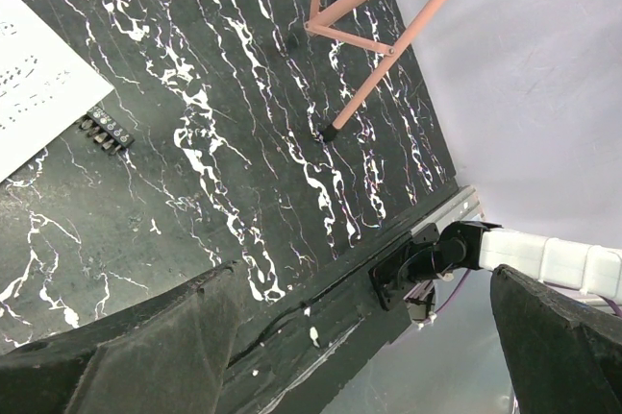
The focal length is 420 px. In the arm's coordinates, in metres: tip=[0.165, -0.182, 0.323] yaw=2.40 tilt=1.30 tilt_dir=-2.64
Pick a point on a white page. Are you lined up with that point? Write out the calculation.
White page: pixel (38, 86)
Spot straight below the gripper: (87, 305)
Offset right in the image ≈ -0.069 m
Offset up in the image ≈ 0.162 m
Image right, in the arm's axes = (cos(yaw), sin(yaw)) = (cos(2.40), sin(2.40)) = (-0.737, 0.675)
Image up, in the arm's axes = (-sin(yaw), cos(yaw)) = (-0.675, -0.737)
Move = offset right × image right + offset up × image up = -0.069 × (-0.737, 0.675) + 0.162 × (-0.675, -0.737) = (-0.058, -0.166) m
Target = tip + move = (0.165, -0.182) + (-0.058, -0.166) = (0.107, -0.348) m
Distance to move = √((-0.058)² + (-0.166)²) = 0.176 m
Lined up (within 0.02 m)? 0.176 ≥ 0.02, so no
